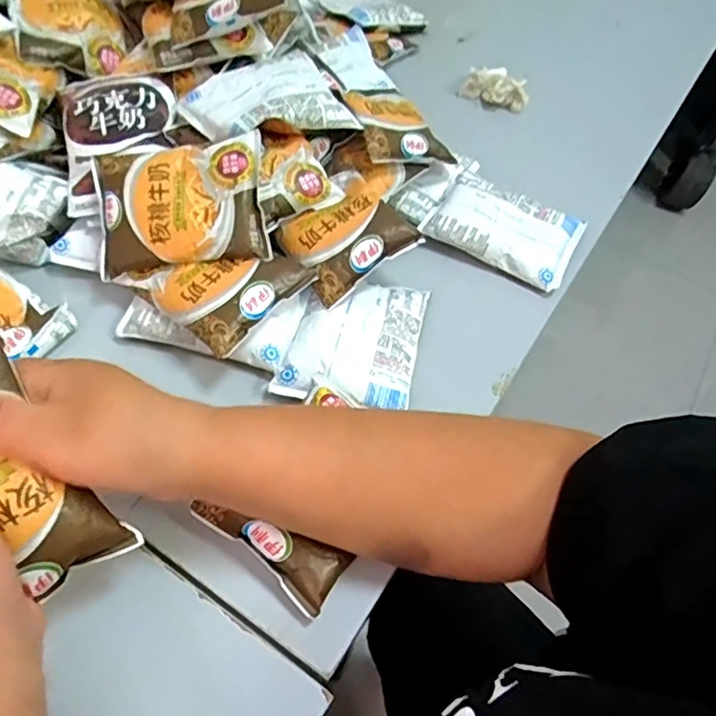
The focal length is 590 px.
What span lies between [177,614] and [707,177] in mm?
1713

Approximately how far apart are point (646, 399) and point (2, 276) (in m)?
1.794

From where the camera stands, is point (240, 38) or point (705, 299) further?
point (705, 299)

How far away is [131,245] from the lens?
433mm

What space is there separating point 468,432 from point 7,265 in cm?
38.1

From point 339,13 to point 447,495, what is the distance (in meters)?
0.608

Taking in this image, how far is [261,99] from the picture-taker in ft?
1.499

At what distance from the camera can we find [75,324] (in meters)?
0.439

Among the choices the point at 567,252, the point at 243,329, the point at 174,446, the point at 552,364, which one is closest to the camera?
the point at 174,446

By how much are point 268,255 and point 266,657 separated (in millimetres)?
265

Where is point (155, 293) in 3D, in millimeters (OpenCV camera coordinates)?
(-148, -47, 431)

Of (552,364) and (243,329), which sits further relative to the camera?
(552,364)

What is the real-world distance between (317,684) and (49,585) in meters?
0.149

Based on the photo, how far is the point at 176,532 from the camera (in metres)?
0.365

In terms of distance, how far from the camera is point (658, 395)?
1787 millimetres

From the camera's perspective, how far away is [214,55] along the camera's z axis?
493 millimetres

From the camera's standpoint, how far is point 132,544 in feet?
0.994

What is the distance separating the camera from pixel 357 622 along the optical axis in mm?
344

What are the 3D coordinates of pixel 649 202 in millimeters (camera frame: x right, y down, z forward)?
(823, -439, 1670)

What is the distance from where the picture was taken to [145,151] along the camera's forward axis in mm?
448

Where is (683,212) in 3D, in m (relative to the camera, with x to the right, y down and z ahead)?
(0.908, -0.407, 1.648)

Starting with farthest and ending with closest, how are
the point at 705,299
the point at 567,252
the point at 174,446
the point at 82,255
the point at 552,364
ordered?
the point at 552,364
the point at 705,299
the point at 567,252
the point at 82,255
the point at 174,446

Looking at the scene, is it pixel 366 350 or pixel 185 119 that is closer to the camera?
pixel 366 350
